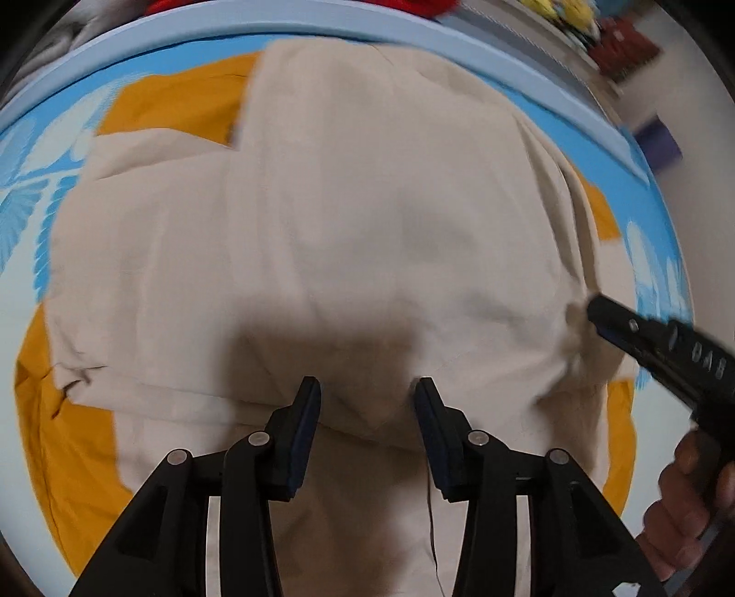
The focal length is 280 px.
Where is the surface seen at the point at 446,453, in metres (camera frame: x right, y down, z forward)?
(0.024, 0.043, 0.076)

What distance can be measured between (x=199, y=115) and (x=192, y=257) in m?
0.11

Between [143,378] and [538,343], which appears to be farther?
[538,343]

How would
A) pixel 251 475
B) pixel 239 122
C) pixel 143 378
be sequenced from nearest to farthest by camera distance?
1. pixel 251 475
2. pixel 143 378
3. pixel 239 122

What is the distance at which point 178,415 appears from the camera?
0.12 meters

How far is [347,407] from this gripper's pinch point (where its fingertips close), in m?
0.02

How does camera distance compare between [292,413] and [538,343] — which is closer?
[292,413]

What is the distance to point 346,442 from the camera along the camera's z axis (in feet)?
0.46

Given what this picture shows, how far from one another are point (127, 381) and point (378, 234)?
0.531 ft

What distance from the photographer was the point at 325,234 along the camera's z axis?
13.4 centimetres

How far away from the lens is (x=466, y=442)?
0.252 feet

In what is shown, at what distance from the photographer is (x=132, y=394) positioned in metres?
0.11

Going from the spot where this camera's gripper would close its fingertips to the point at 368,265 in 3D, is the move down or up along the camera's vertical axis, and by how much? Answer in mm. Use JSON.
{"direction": "up", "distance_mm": 57}

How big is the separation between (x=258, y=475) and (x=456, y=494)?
0.185 feet

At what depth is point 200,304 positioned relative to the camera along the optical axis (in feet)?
0.43

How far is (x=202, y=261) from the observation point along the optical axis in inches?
5.25

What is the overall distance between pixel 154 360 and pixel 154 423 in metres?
0.04

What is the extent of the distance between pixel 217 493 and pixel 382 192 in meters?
0.15

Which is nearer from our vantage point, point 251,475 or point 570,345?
point 251,475

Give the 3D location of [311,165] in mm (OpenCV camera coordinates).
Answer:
(-30, -79, 137)

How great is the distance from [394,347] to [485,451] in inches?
2.81

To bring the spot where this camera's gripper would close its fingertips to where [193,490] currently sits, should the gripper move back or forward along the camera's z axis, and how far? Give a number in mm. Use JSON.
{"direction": "back", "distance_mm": 73}

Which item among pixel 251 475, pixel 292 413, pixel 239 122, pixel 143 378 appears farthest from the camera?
pixel 239 122

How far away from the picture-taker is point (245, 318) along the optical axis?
0.434 feet

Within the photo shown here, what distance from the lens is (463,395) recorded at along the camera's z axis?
0.14 meters

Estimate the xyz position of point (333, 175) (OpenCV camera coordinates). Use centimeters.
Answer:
(-1.7, -7.1, 13.7)

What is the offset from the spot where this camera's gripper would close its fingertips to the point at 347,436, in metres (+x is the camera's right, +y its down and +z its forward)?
(-0.010, 0.032, 0.008)
